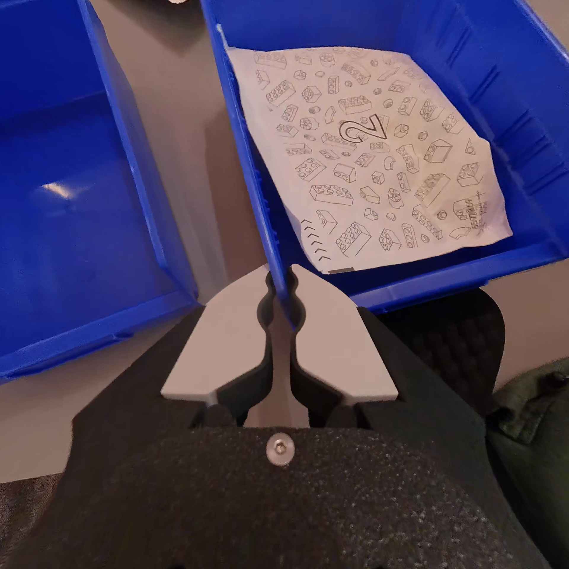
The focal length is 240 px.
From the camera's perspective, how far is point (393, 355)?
7.5cm

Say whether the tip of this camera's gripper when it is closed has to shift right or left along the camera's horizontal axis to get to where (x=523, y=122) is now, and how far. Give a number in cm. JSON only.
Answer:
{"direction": "right", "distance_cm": 17.5}

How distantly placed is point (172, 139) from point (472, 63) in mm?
287

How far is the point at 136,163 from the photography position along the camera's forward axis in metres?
0.143

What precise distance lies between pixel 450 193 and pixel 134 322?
0.263m

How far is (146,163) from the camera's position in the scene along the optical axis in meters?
0.183

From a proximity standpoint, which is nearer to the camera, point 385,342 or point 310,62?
point 385,342

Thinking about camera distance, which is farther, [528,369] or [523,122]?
[528,369]

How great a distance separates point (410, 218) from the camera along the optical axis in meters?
0.180

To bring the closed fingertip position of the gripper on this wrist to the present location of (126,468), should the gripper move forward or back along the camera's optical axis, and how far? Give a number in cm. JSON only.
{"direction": "back", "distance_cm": 9.8}

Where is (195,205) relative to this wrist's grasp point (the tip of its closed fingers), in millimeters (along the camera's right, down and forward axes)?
(-91, -73, 105)

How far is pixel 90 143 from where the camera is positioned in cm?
25.9

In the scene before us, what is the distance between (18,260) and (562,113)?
1.475ft

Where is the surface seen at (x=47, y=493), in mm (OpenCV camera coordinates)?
(-668, 591, 673)

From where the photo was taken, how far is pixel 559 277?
0.238 m

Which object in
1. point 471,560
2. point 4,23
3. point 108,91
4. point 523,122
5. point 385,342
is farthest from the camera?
point 4,23

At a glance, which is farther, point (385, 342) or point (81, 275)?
point (81, 275)

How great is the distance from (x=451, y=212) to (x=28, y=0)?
389mm

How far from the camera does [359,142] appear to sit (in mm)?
196

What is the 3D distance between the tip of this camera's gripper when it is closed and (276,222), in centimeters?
10.6

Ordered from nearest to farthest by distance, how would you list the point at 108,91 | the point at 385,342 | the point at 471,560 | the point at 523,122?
the point at 471,560, the point at 385,342, the point at 108,91, the point at 523,122

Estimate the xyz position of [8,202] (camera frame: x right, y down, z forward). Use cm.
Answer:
(-28.0, -8.3, 24.2)

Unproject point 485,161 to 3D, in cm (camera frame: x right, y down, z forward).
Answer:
(15.6, -9.5, 18.4)

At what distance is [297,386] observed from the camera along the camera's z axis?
7.2 centimetres

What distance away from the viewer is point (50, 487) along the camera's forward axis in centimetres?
56.6

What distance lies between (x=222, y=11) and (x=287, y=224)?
19.2 centimetres

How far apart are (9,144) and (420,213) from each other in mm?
417
